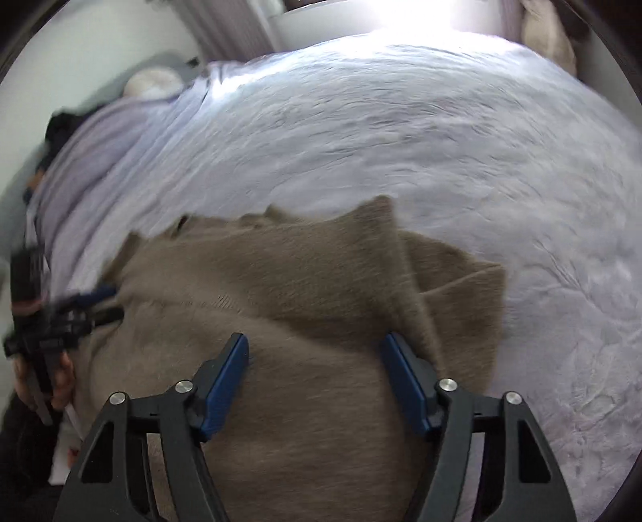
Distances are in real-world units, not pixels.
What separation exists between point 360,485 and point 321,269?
11.2cm

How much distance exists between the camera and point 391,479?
72mm

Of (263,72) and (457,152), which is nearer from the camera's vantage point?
(457,152)

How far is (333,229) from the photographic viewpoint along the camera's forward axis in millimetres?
153

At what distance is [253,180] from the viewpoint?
27.1cm

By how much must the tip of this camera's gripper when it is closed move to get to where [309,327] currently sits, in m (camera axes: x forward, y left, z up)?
(-0.003, 0.003, 0.009)

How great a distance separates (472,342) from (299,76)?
0.70 meters

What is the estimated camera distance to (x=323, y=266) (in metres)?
0.14

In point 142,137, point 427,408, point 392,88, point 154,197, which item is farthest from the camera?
point 142,137

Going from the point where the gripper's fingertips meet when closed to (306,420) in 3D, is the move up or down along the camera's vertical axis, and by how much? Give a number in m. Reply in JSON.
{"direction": "down", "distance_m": 0.029}

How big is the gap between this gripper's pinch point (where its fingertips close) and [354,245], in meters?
0.06

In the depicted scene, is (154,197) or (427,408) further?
(154,197)

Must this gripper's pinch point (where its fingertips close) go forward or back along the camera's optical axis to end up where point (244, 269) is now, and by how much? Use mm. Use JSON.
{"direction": "forward", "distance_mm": 36}

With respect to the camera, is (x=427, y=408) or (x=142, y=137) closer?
(x=427, y=408)

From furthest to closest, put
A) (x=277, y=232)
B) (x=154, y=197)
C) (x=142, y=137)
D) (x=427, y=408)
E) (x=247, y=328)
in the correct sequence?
(x=142, y=137)
(x=154, y=197)
(x=277, y=232)
(x=247, y=328)
(x=427, y=408)

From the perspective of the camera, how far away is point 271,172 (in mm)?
266

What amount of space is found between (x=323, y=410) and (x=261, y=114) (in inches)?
19.06

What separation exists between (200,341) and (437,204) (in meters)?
0.19

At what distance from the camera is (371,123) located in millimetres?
253

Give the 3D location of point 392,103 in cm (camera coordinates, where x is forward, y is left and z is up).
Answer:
(26.6, -10.7, 23.0)

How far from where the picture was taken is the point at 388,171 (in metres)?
0.20

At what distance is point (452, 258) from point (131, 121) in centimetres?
106.3

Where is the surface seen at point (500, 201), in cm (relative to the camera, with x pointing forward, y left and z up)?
(13.8, -13.8, 5.4)

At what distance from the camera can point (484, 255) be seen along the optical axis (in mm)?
123

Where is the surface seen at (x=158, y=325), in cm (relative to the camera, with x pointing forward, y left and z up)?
(16.5, 12.2, -4.1)

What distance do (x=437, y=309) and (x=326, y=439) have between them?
0.08 meters

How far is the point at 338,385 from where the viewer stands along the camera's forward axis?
4.09 inches
